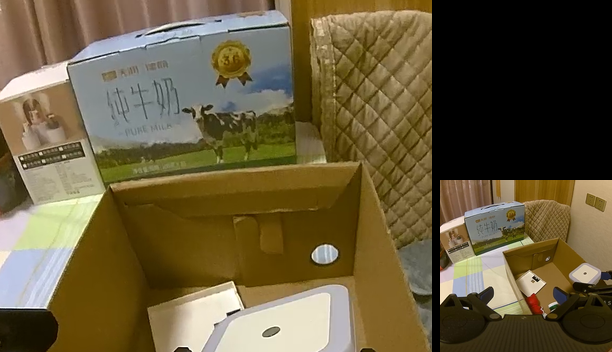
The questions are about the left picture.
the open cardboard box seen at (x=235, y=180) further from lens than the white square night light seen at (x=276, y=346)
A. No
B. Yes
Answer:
B
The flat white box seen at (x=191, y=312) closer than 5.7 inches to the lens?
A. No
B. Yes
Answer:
A
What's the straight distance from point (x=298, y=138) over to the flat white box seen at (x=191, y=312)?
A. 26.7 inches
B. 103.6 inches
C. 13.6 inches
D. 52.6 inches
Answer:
C
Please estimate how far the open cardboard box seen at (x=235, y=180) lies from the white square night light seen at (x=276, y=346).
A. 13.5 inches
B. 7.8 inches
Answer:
B
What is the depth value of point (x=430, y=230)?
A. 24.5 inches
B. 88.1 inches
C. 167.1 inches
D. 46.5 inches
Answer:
A
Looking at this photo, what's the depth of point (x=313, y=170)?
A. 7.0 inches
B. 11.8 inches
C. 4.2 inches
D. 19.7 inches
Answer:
B
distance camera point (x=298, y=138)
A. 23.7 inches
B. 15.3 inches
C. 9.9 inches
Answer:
A
